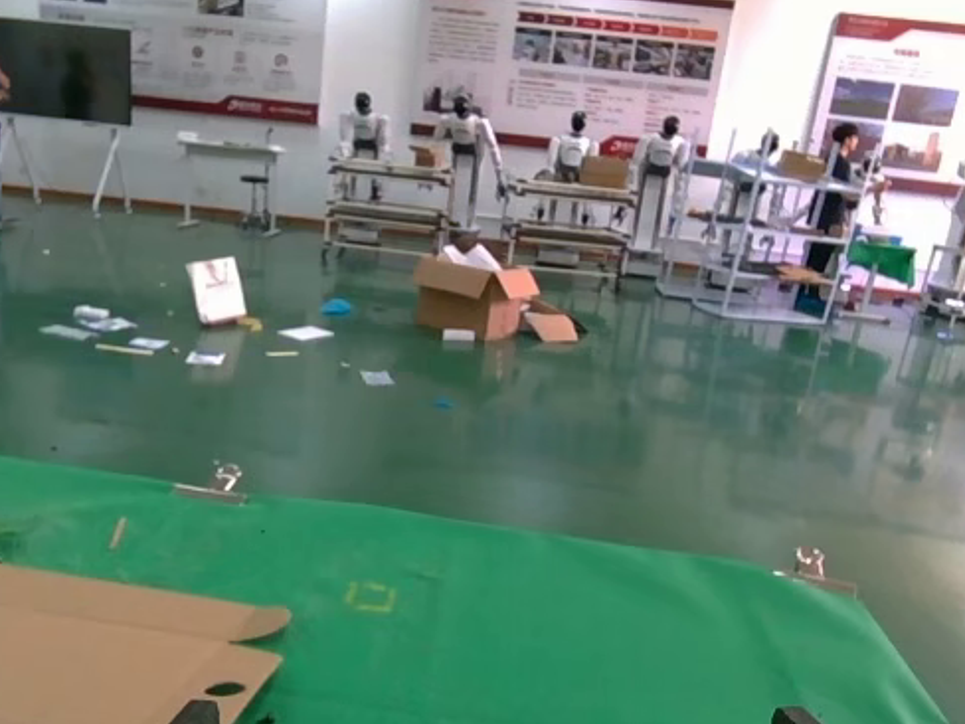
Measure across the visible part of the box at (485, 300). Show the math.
Physical span ≈ 56.6 cm
Edges: (419, 292), (523, 306)
Span in the image = √((523 − 419)² + (306 − 292)²) = 105 px
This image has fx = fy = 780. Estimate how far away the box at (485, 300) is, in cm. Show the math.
Depth = focal length × physical span / span in the image = 780 × 56.6 / 105 = 420.5 cm
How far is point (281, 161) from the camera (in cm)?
602.3
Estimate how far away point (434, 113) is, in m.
5.799
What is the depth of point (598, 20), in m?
5.418
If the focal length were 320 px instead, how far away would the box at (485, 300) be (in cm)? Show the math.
Depth = focal length × physical span / span in the image = 320 × 56.6 / 105 = 172.5 cm
